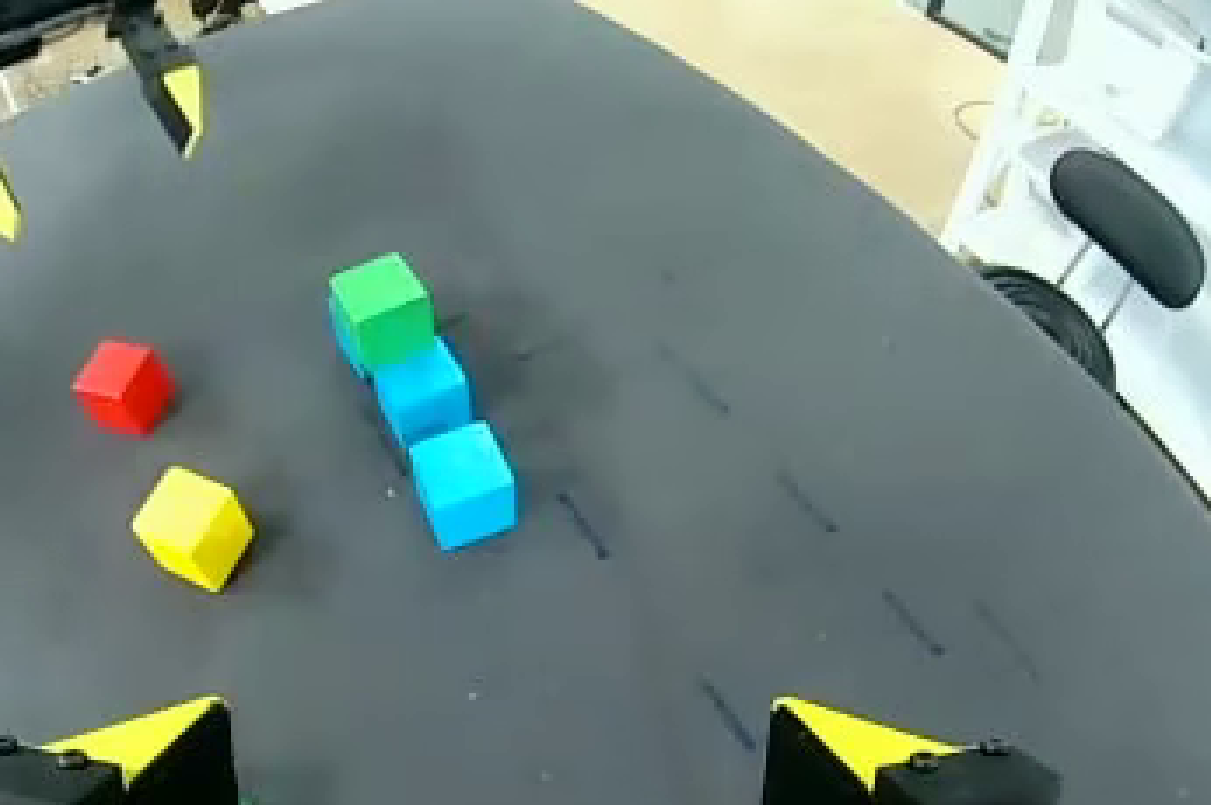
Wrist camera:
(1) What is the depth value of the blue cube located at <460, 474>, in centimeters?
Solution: 25.5
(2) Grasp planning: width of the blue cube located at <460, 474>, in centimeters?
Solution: 3.2
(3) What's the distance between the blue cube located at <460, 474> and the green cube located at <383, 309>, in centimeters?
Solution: 6.7
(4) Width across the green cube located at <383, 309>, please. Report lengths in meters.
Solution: 0.035
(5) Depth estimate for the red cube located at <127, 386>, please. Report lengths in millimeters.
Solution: 285
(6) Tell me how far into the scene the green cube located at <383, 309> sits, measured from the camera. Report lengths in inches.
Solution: 10.4
